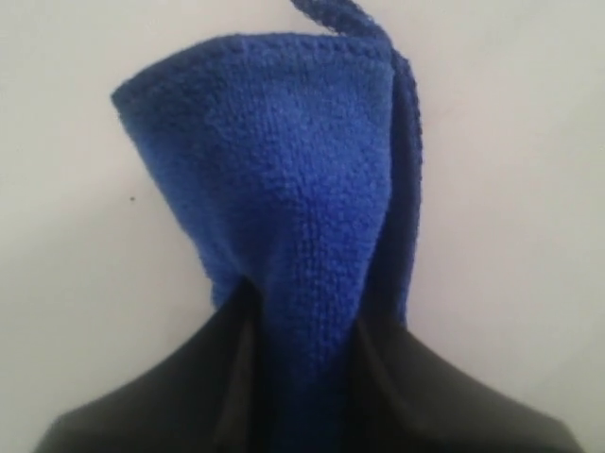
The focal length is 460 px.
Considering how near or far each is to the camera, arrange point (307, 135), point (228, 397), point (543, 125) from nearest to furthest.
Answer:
point (228, 397)
point (307, 135)
point (543, 125)

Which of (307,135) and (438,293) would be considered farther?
(438,293)

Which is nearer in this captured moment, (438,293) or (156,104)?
(156,104)

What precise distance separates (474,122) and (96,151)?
4.73 inches

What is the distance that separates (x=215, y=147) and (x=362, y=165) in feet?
0.099

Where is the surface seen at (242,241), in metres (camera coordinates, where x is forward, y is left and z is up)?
(0.098, 0.012, -0.008)

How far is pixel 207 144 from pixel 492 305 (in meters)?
0.098

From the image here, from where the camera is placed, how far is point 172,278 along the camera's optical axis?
0.488 ft

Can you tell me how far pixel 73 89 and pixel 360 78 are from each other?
106mm

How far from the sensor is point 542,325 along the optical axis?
13.7 centimetres

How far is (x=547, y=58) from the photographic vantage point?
0.141 m

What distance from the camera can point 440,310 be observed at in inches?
5.53

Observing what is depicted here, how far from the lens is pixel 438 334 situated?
0.461ft

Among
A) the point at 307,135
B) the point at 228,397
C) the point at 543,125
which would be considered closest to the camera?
the point at 228,397

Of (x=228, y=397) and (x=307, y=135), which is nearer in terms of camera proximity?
(x=228, y=397)

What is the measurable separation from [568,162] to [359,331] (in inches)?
3.69

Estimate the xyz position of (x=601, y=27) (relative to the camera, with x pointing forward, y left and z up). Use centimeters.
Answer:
(14.0, -9.0, 5.3)

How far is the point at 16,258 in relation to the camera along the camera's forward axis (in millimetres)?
154

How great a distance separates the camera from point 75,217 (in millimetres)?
153

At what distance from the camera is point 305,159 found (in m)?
0.090

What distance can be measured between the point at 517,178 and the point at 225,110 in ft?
0.310

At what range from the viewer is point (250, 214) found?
94 mm

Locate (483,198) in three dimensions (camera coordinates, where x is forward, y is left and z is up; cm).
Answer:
(14.1, -5.5, 0.2)
